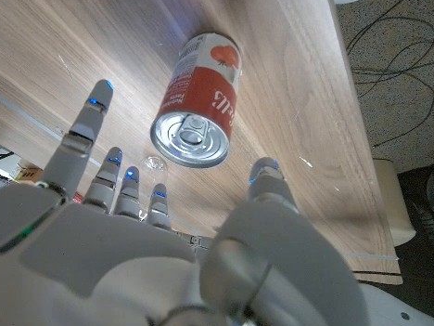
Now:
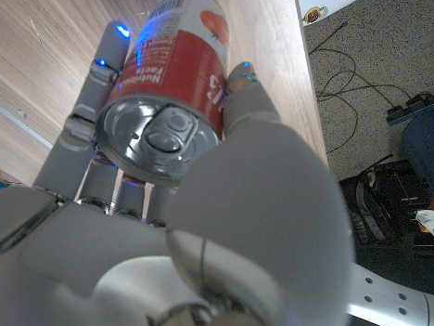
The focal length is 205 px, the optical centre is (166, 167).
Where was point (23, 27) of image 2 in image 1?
[52, 61]
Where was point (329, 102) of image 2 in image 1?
[395, 81]
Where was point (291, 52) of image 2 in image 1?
[328, 72]
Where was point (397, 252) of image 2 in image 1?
out of view
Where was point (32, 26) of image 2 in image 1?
[60, 59]
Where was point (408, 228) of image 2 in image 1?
out of view
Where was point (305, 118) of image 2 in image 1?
[347, 137]
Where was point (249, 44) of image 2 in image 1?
[277, 66]
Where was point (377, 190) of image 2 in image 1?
out of view
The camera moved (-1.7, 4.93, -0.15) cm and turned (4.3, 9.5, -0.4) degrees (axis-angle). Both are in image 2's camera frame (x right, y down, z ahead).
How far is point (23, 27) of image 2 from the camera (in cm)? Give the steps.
Match in image 1: (52, 61)
Lens distortion: small, but non-square pixels can throw off triangulation
Depth by eye ≈ 26.1 cm
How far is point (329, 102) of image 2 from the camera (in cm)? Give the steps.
Match in image 1: (395, 81)
Lens distortion: small, but non-square pixels can throw off triangulation
Depth by eye ≈ 112.5 cm
